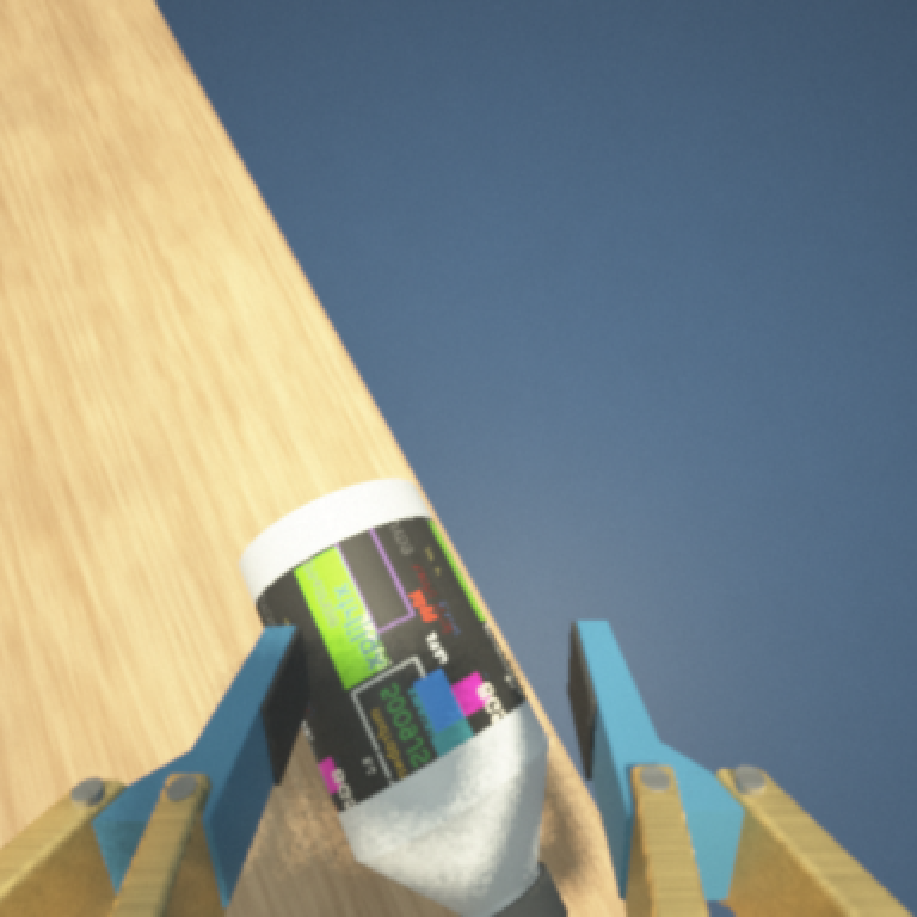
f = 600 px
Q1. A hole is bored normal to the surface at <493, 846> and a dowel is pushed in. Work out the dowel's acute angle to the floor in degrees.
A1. 52°

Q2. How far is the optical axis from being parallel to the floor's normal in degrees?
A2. 22°

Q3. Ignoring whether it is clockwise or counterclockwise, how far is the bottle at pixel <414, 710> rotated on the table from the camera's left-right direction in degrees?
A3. 62°

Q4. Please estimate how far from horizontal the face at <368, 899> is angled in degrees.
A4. 0°

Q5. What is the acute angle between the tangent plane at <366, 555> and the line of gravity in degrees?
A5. 76°

